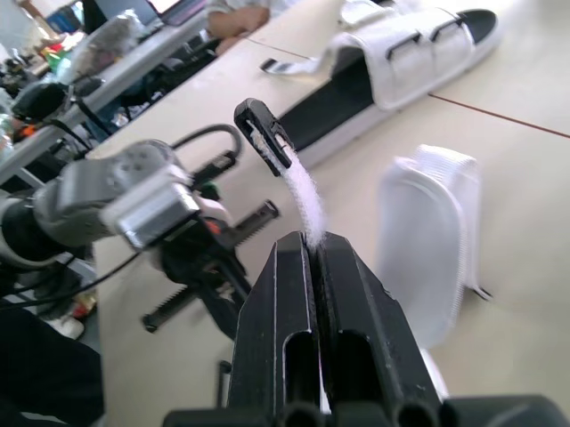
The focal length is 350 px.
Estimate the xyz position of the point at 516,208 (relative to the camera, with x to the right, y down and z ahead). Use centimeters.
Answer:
(14.4, -0.5, 21.4)

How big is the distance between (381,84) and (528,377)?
9.57 inches

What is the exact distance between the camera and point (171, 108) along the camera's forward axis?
0.61 metres

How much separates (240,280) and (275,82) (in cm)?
33.7

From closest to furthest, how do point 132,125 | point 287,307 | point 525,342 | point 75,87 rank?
point 287,307 < point 525,342 < point 132,125 < point 75,87

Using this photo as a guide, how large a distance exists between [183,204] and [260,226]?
0.06m

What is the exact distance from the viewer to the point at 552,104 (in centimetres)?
25.0

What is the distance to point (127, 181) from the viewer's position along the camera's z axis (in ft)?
0.83

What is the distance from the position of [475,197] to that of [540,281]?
85 millimetres

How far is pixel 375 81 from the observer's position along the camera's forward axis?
0.30 metres

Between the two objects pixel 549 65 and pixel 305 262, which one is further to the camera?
pixel 549 65

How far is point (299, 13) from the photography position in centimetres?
61.2

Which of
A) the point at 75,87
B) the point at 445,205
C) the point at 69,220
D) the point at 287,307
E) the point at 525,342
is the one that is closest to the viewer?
the point at 287,307

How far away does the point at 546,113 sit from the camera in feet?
0.81

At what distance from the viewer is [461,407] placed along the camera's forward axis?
0.164 ft

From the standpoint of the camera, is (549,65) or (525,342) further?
(549,65)

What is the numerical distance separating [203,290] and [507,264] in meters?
0.18

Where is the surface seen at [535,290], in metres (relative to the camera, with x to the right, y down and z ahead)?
(0.133, 0.039, 0.182)

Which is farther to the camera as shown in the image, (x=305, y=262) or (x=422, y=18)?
(x=422, y=18)

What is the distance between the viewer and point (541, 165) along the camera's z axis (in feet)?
0.74

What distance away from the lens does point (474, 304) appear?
0.627ft

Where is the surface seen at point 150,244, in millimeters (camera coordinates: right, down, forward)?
(-74, 15, 190)

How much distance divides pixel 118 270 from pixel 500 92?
0.40m
